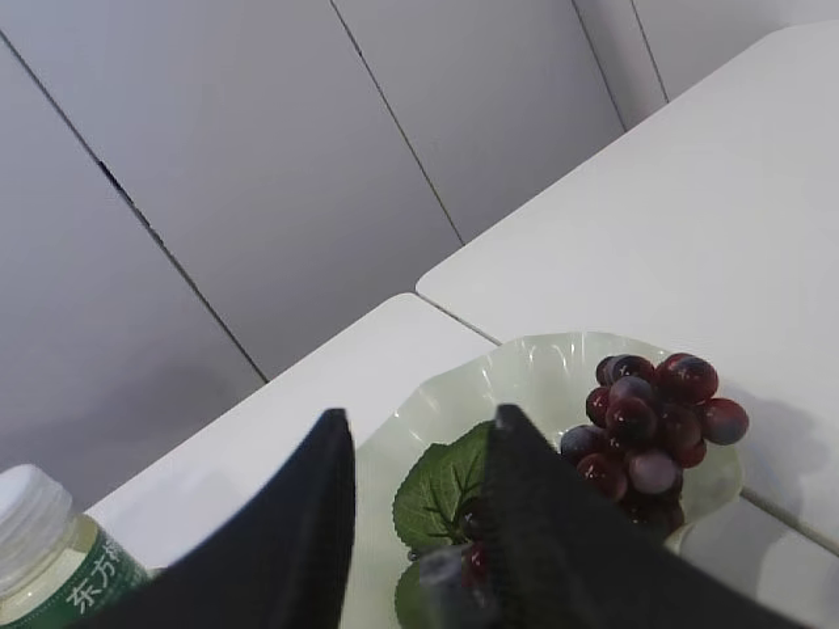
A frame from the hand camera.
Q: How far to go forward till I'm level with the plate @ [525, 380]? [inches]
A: 9.8
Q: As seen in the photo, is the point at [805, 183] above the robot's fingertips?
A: yes
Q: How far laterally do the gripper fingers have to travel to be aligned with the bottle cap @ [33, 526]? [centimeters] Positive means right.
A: -11.7
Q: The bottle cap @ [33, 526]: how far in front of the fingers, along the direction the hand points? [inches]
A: 2.2
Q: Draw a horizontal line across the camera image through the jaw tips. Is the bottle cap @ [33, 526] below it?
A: yes
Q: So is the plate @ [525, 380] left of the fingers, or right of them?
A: right
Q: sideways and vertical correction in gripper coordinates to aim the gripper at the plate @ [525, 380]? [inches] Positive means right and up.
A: 2.9, -5.9
